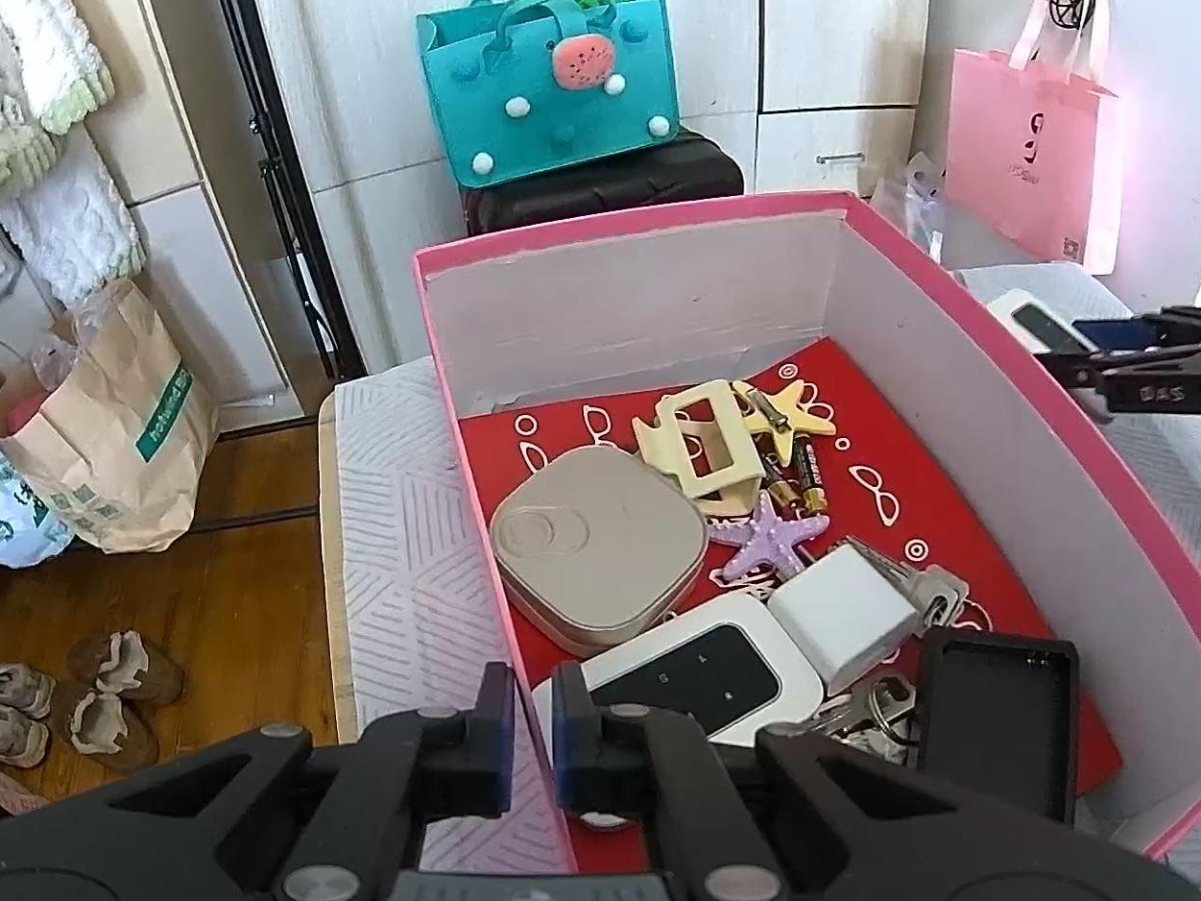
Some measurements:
> If a robot planned a grasp for the beige case at (599, 544) assuming it was the size of the white charger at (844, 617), would it overestimate or underestimate the object's width?
underestimate
> If told to leave out the narrower object, which of the beige case at (599, 544) or the white charger would you keep?
the beige case
> Which direction, right or left, would a camera pan that heads toward the white charger?
right
